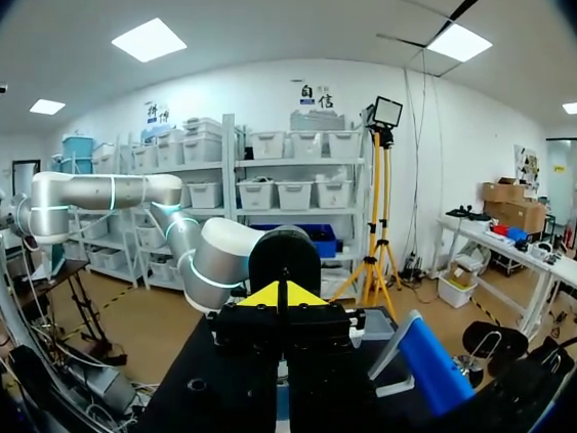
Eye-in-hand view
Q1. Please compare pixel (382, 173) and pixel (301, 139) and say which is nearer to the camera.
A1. Pixel (301, 139).

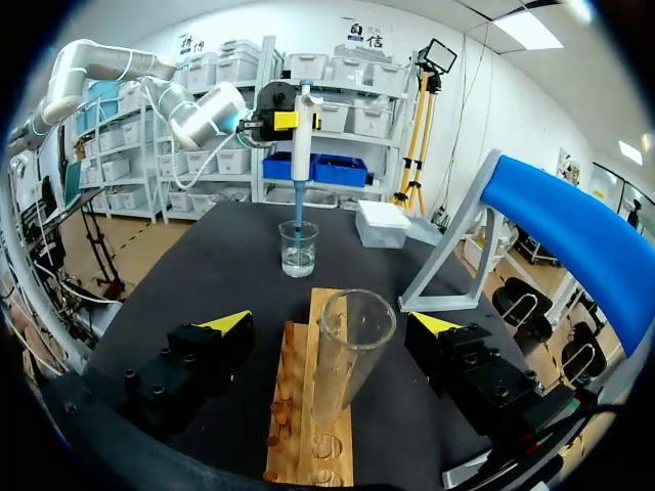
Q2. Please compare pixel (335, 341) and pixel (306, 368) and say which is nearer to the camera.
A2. Pixel (335, 341).

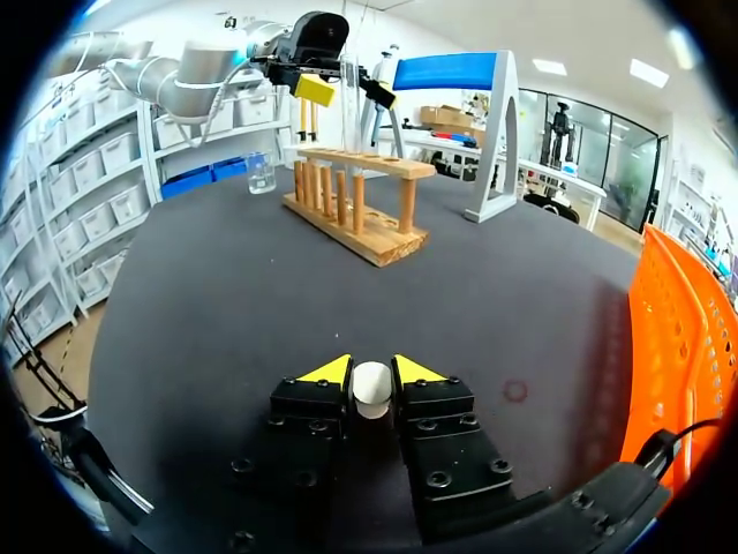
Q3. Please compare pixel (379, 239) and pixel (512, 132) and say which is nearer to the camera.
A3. Pixel (379, 239).

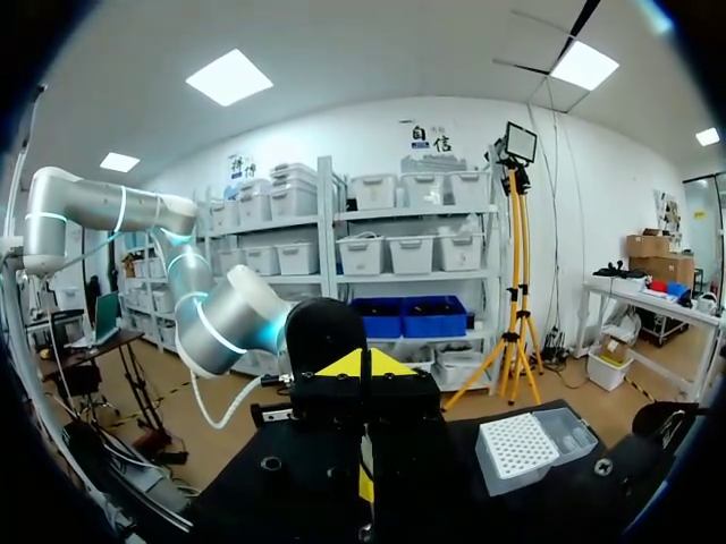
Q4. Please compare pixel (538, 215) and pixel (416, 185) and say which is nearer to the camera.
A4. Pixel (416, 185).

